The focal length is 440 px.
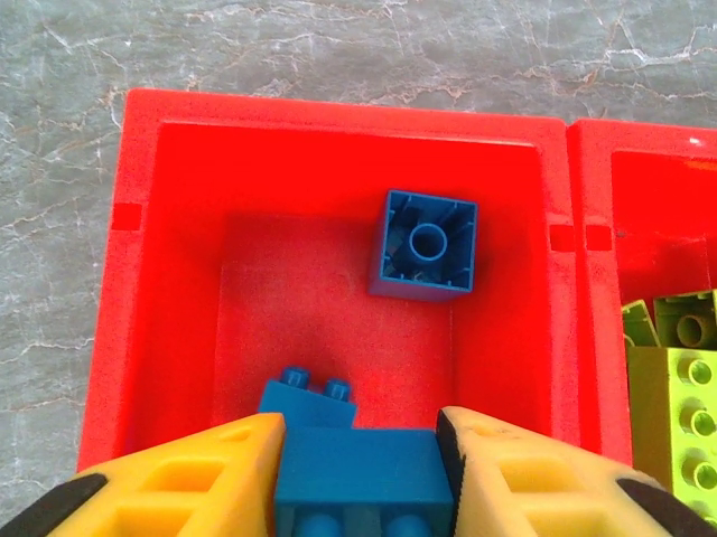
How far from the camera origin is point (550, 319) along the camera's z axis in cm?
11.3

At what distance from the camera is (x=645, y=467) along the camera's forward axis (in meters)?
0.152

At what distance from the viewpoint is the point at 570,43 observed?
0.217m

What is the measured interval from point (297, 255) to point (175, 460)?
0.393 ft

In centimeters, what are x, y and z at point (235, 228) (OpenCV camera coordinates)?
(-4.9, -1.7, 18.5)

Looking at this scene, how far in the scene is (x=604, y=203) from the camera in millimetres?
117

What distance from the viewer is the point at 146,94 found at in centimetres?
11.3

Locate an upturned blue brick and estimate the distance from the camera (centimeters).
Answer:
(424, 244), 15.8 centimeters

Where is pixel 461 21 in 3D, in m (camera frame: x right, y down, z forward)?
(0.053, -0.121, 0.214)

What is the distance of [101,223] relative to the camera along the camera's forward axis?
184mm

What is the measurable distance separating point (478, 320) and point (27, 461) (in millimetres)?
180

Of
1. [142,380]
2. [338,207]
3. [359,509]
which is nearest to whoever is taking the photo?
[359,509]

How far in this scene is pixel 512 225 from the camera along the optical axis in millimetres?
136

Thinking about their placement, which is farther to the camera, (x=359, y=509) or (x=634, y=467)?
(x=634, y=467)

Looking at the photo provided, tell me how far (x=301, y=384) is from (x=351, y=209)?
69 millimetres

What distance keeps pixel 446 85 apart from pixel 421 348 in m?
0.123

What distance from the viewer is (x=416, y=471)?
7.9 cm

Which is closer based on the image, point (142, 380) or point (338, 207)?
point (142, 380)
